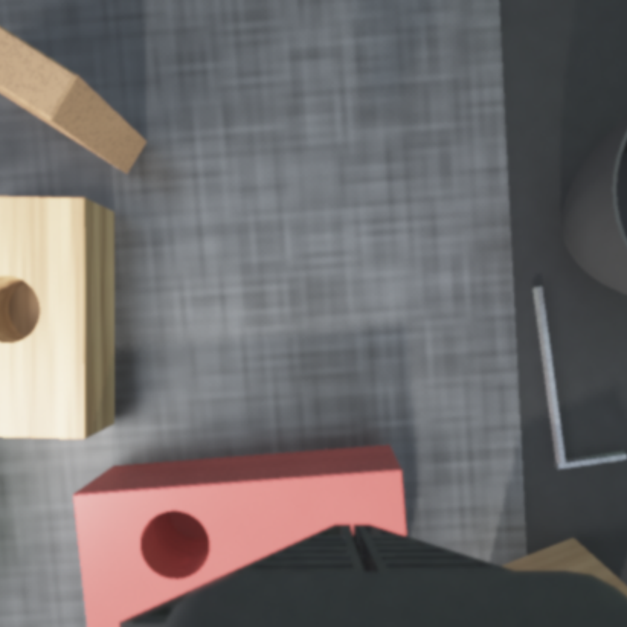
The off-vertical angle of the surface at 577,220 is 12 degrees.
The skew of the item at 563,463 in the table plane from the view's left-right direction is 81 degrees.
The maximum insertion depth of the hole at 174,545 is 3.0 cm.
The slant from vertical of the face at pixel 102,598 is 90 degrees.
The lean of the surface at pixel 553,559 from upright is 0 degrees.
